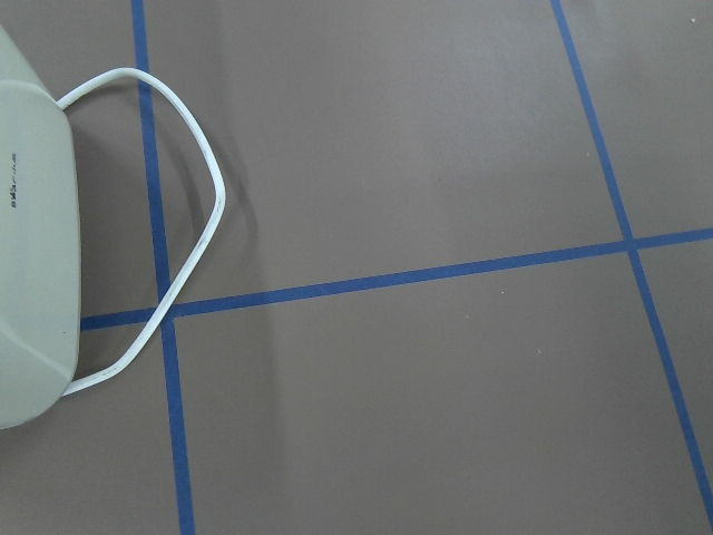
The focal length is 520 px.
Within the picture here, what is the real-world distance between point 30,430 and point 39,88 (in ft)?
0.769

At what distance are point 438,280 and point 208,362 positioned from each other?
0.194 meters

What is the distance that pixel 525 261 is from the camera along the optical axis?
446 millimetres

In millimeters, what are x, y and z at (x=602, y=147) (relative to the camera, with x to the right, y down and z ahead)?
(231, -115, 485)

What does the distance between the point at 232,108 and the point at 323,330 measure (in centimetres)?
20.4

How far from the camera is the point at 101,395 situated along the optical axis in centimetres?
37.2

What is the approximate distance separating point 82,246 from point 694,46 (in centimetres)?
61.4

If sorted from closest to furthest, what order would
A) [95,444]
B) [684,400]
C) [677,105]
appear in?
[95,444] → [684,400] → [677,105]

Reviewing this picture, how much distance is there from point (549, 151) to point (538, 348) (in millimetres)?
183

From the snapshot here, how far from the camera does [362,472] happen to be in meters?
0.386

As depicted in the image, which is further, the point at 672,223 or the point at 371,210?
the point at 672,223

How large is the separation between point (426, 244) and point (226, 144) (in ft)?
0.613

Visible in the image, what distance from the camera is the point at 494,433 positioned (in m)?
0.407

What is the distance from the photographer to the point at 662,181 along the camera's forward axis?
1.596 feet

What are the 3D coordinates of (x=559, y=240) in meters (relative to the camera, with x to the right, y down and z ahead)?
(0.179, -0.026, 0.456)

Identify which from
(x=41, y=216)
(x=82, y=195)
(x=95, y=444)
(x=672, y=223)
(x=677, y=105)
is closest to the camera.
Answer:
(x=41, y=216)

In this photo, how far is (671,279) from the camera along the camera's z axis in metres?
0.463

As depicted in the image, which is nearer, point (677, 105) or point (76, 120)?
point (76, 120)

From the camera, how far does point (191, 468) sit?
369 mm

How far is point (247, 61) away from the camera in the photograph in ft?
1.484

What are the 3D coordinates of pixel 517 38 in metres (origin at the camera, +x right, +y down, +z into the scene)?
(0.156, -0.224, 0.501)

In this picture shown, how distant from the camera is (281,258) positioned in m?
0.416
